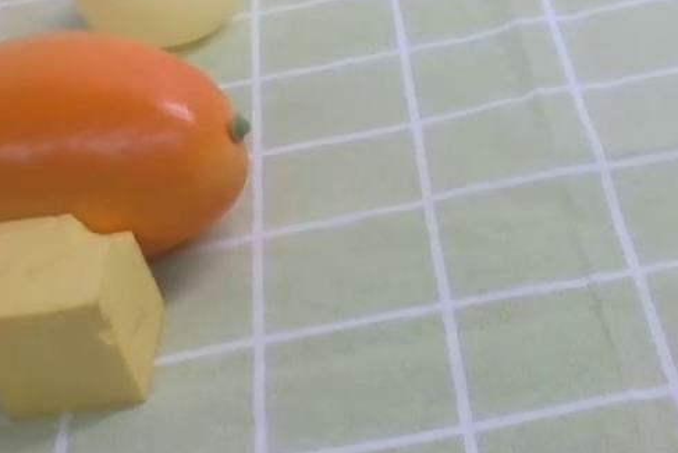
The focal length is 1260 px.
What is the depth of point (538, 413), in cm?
29.6
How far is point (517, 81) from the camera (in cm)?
38.7
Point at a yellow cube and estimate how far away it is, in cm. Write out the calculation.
Location: (59, 317)
Endpoints: (46, 218), (69, 411)
Size in the image = √((69 - 46)² + (411 - 218)²) = 194 px
Physical size ≈ 4.9 cm
Distance = focal length × physical size / size in the image = 1260 × 4.9 / 194 = 31.8 cm
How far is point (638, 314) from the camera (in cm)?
31.2
